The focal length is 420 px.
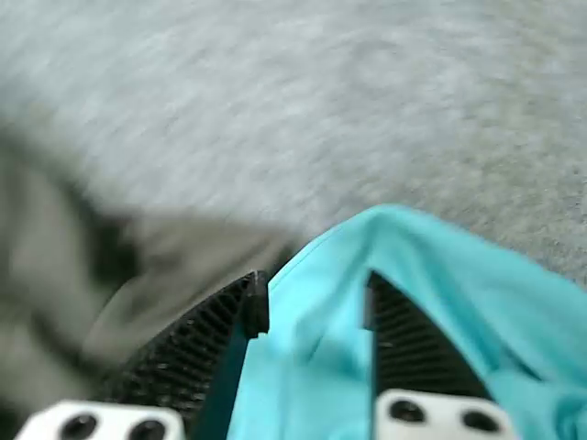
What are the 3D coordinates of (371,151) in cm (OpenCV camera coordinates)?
(4.1, -2.9, 19.1)

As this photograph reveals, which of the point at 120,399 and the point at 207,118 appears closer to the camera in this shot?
the point at 120,399

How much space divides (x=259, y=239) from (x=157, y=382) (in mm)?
114

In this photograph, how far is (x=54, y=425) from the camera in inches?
2.74

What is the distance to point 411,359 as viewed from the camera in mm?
90

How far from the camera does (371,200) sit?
0.624ft

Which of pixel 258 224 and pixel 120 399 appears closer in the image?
pixel 120 399

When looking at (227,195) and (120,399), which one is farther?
(227,195)

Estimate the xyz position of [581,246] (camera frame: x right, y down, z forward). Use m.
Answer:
(0.126, 0.013, 0.177)

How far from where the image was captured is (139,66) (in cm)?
21.0

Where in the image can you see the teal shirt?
[440, 303]

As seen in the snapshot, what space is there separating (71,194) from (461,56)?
0.645ft

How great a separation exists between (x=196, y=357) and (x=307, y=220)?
10.9 centimetres

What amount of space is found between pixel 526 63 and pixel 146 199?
185mm

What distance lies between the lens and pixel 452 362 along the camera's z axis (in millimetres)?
89

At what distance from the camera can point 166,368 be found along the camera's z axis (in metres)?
0.089

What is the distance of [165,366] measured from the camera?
0.295 feet

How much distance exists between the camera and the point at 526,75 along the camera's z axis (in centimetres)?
18.4

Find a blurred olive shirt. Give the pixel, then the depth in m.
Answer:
[83, 266], 0.199 m
